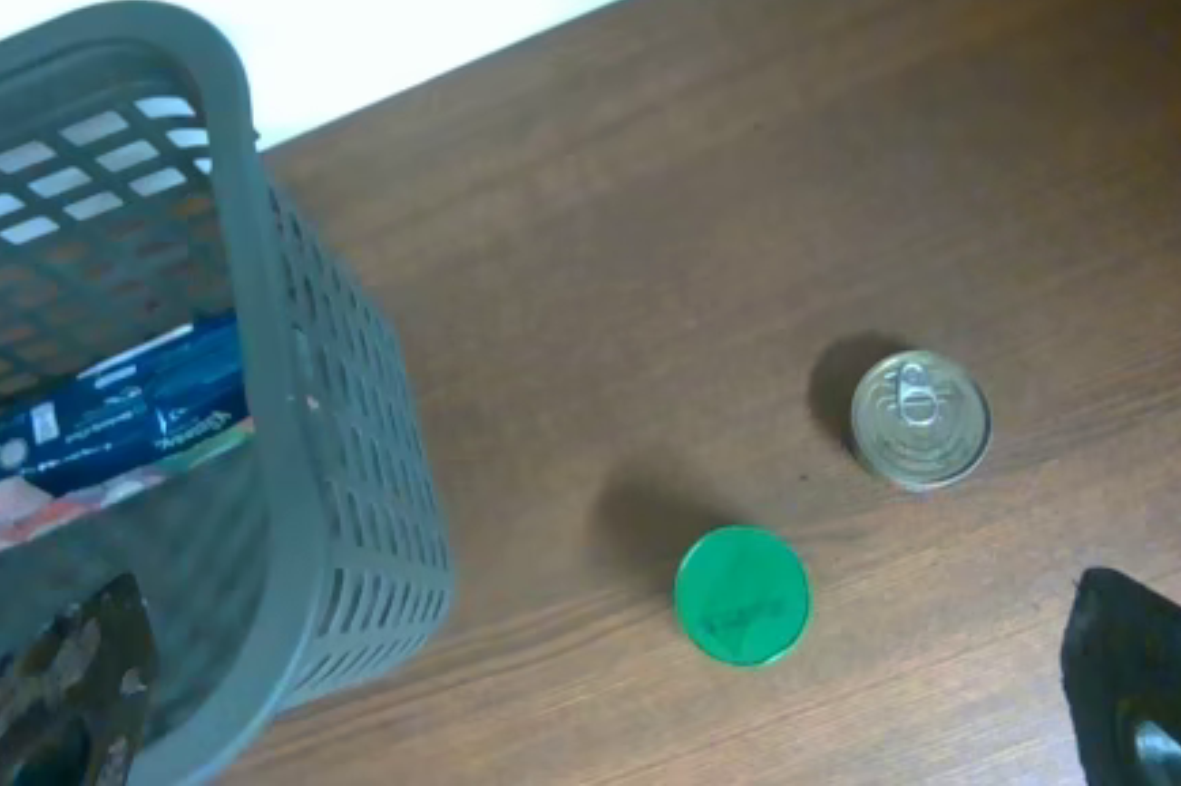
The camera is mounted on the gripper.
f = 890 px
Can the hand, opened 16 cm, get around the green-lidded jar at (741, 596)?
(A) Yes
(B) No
A
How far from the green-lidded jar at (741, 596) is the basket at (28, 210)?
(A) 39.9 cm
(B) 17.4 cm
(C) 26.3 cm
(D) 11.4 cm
A
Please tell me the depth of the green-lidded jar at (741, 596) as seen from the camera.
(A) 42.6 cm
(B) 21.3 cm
A
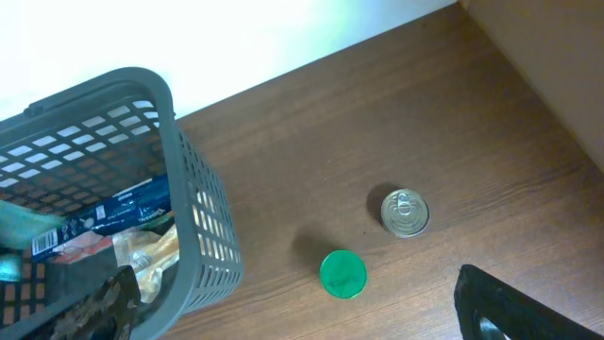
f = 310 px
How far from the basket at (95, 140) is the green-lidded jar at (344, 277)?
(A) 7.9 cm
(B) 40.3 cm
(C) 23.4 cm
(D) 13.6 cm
B
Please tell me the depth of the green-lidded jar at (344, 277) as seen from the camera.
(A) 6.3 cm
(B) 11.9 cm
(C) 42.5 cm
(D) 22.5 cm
C
